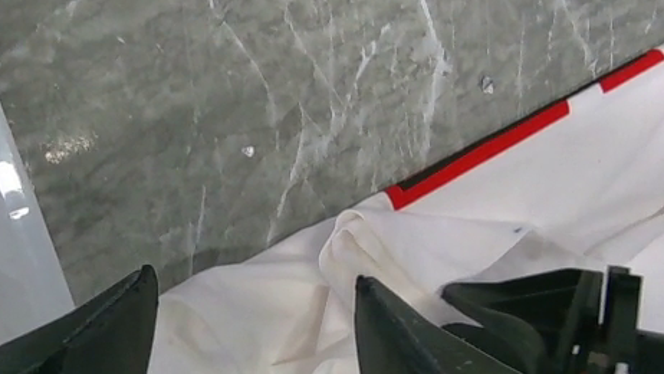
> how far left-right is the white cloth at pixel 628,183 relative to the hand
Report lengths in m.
right by 0.277
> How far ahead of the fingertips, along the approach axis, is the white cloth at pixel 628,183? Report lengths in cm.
22.0
